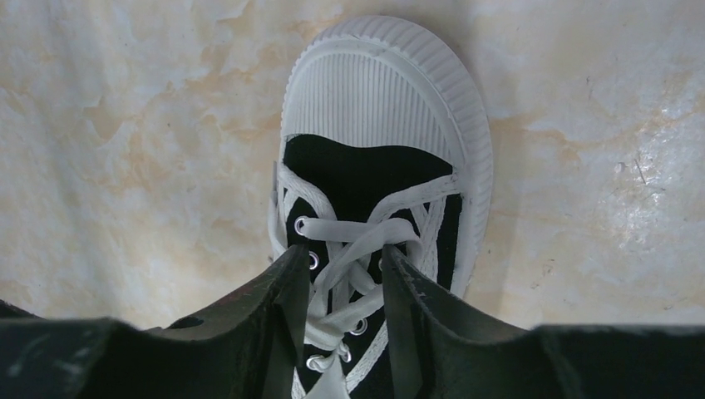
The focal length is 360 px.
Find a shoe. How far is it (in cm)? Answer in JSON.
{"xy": [382, 183], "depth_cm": 14.6}
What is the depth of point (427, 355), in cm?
6.2
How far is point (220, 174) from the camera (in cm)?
23.5
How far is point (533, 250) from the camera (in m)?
0.170
